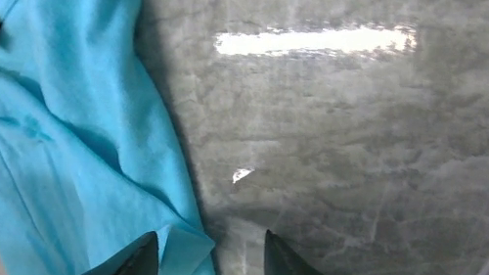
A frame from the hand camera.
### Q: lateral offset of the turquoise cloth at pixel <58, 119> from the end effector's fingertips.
7.5 cm left.

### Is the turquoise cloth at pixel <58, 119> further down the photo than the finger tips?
No.

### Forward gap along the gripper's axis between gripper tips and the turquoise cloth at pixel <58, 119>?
6.4 cm.

